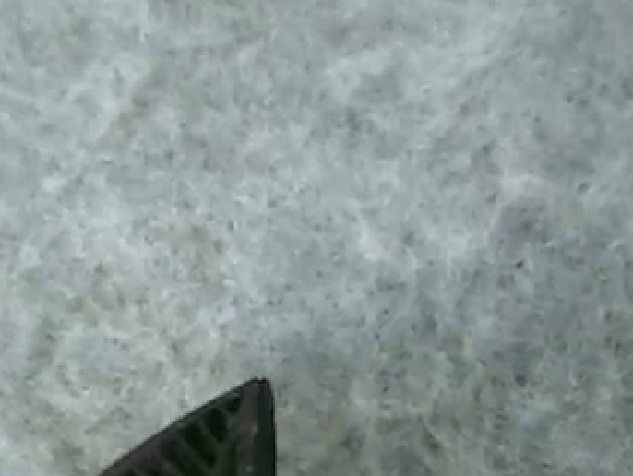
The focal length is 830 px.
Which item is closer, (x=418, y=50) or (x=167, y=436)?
(x=167, y=436)

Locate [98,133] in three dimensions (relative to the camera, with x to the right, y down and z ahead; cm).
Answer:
(-3.3, -1.6, 12.7)

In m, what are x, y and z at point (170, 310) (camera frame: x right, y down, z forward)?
(-0.023, 0.011, 0.129)

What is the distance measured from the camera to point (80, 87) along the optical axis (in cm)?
12.6

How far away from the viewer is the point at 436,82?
12.9 centimetres

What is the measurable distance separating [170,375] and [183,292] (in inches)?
0.52

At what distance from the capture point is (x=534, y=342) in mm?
132

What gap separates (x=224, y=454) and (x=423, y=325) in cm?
4.0

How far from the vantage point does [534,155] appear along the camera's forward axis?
0.130m

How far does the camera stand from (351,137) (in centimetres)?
12.9

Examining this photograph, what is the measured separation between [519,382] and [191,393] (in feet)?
0.172

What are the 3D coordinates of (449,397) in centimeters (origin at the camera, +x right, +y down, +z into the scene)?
(2.1, 2.6, 13.2)

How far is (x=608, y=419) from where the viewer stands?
133 mm

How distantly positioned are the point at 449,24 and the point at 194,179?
4.5 centimetres

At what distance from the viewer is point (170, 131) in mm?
127

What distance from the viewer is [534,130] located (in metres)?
0.130

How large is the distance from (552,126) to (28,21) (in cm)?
8.1

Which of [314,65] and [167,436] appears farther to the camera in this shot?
[314,65]

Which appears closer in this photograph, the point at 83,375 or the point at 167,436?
the point at 167,436

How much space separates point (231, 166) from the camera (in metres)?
0.128
